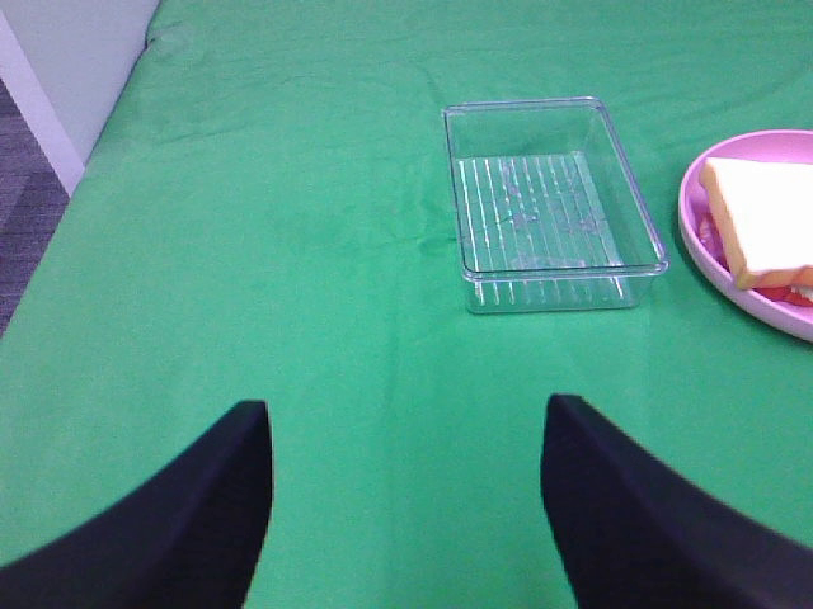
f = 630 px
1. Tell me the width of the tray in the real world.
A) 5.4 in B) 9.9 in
A)
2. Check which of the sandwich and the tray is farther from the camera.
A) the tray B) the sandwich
A)
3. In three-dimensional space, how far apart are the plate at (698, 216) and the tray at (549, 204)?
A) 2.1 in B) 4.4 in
B)
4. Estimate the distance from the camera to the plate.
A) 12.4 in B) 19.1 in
B)
